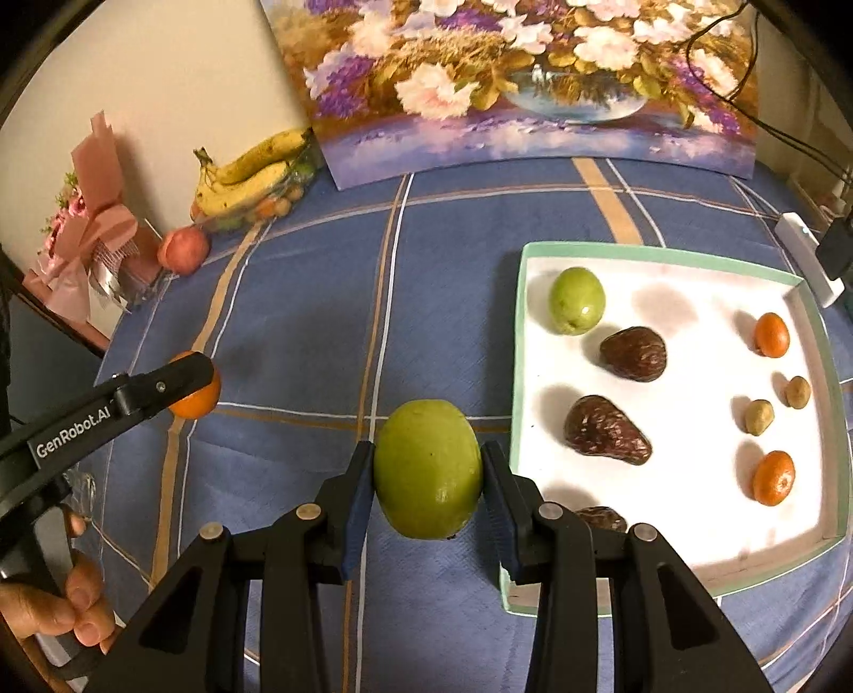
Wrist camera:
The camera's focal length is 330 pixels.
- Is the green fruit seen at (427, 467) small enough across to fit a 20 mm opening? (Y/N)
= N
- hey which is further back, the flower painting or the orange seen at (196, 405)
= flower painting
